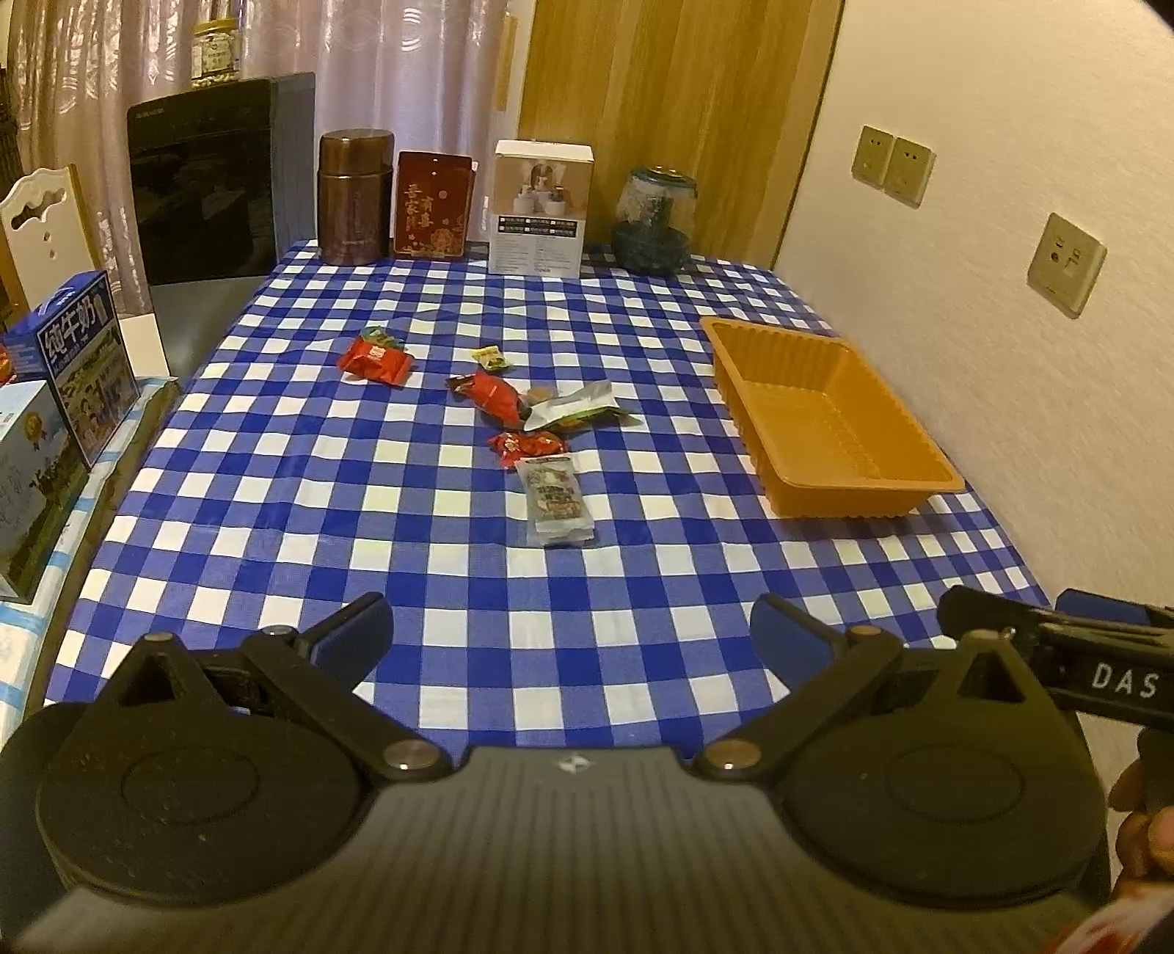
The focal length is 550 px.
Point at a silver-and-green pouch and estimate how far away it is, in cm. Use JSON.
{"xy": [577, 408], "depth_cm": 50.0}
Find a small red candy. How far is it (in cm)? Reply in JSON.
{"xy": [527, 445], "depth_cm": 45.5}
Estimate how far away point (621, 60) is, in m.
0.67
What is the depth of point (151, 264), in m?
0.80
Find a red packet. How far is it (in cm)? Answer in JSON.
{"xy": [376, 360], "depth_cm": 50.5}
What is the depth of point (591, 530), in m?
0.40
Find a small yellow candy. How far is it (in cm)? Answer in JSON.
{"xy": [492, 358], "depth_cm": 56.4}
